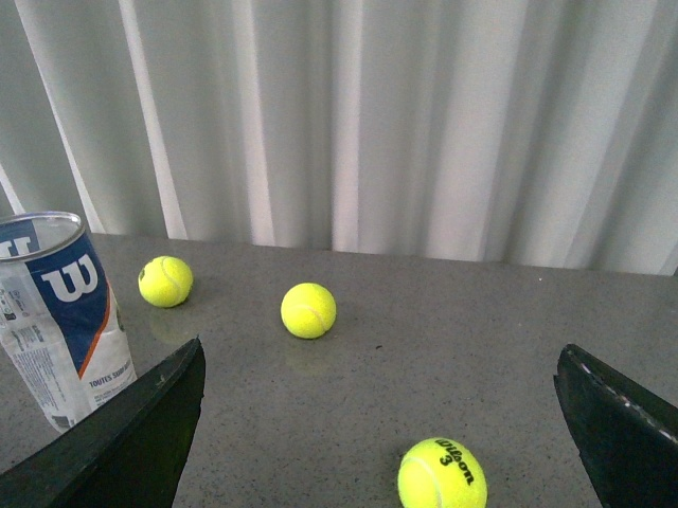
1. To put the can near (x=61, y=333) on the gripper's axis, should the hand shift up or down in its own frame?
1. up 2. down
2. down
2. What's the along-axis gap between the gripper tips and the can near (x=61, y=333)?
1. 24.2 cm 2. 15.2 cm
2. 15.2 cm
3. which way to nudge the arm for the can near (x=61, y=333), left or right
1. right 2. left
2. left
